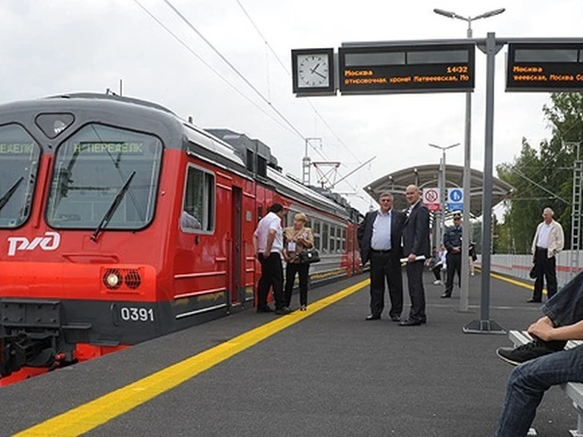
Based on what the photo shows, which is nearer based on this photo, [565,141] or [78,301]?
[78,301]

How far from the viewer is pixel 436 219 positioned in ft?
96.9

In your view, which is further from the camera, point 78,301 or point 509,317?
point 509,317

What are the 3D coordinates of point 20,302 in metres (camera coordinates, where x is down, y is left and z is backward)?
(0.79, 2.54, -6.85)

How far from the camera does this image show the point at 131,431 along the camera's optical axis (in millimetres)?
4044

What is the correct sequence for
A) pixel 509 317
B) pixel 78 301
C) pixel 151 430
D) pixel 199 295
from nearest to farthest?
pixel 151 430 < pixel 78 301 < pixel 199 295 < pixel 509 317

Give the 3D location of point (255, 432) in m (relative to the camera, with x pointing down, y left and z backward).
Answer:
(1.20, 0.20, -4.02)

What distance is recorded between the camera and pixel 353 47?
966 centimetres

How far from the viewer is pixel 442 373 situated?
5.80 metres

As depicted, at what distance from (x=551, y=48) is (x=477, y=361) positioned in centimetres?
451

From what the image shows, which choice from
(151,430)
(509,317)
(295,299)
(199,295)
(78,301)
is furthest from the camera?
(295,299)

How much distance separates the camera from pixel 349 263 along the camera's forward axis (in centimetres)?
2564

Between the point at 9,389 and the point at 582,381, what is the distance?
12.2 ft

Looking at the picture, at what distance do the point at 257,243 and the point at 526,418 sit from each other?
7.37 meters

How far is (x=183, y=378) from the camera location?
5.48 metres

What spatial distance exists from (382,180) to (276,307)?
787 inches

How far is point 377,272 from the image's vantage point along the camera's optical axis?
31.1 ft

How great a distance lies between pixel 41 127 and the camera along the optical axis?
7.37 meters

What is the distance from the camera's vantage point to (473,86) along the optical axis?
9.26 metres

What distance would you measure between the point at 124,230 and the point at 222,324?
218cm

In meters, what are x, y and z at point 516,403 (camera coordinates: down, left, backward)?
(0.89, -1.08, -3.40)

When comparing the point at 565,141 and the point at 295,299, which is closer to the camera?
the point at 295,299

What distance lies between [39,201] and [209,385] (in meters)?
3.05
